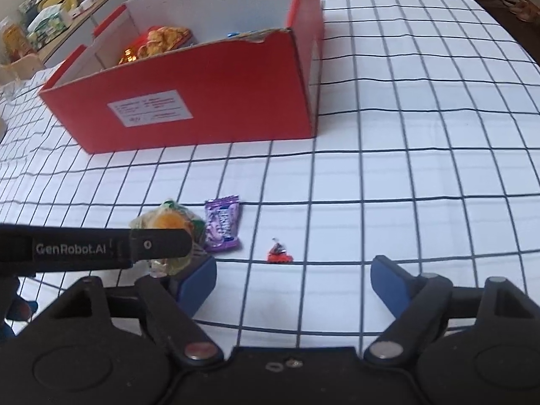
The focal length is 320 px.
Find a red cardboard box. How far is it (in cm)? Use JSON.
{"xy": [251, 86], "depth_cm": 22.6}
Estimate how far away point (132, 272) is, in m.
0.228
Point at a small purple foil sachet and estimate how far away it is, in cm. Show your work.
Pixel: (221, 210)
Endpoints: (206, 224), (238, 223)
Apparent size = √((238 − 206)² + (224 − 223)²) = 32 px
True size ≈ 2.5 cm
Distance from the camera = focal length × true size / apparent size = 320 × 2.5 / 32 = 25.0 cm
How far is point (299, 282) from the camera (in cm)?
20.2
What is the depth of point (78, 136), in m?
0.298
